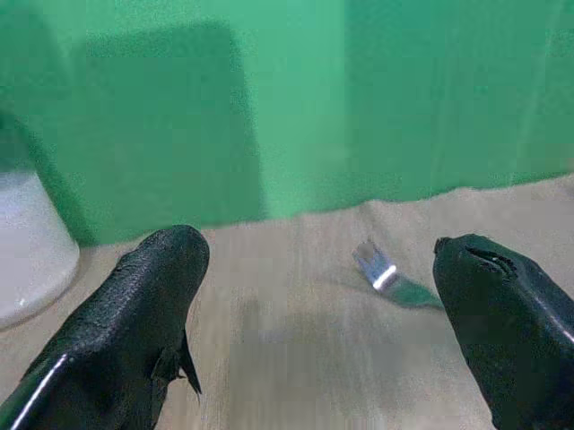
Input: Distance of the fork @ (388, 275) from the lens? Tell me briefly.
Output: The camera is 269 millimeters from the fork @ (388, 275).
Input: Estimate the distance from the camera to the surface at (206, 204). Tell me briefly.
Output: Looks like 337 millimeters.
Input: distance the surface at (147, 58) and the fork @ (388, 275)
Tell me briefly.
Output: The distance is about 240 millimeters.
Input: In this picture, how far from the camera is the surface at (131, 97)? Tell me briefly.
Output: Somewhere near 282 millimeters.
